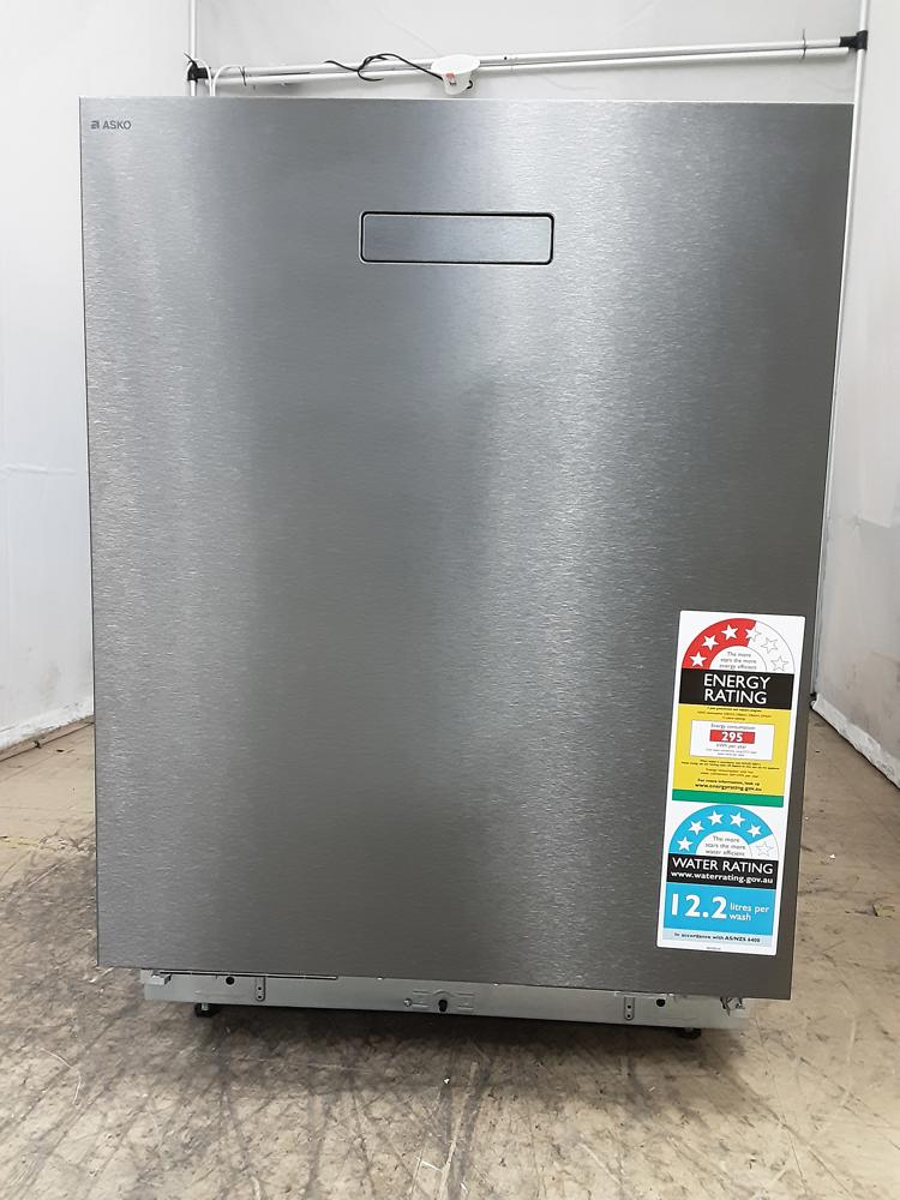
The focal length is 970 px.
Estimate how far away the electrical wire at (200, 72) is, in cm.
249.0
